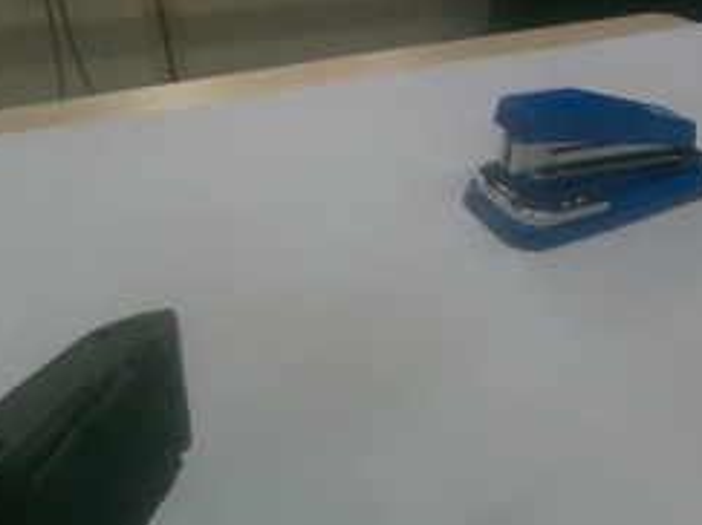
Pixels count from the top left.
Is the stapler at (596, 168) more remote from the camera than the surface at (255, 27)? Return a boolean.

false

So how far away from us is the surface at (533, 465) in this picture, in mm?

That's 185 millimeters.

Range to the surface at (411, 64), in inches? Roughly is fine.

It's 21 inches away.

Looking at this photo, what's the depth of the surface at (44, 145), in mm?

Approximately 357 millimeters.

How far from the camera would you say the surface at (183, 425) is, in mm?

Close to 88 millimeters.

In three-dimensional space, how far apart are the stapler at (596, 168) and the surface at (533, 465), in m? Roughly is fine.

Around 0.16 meters.

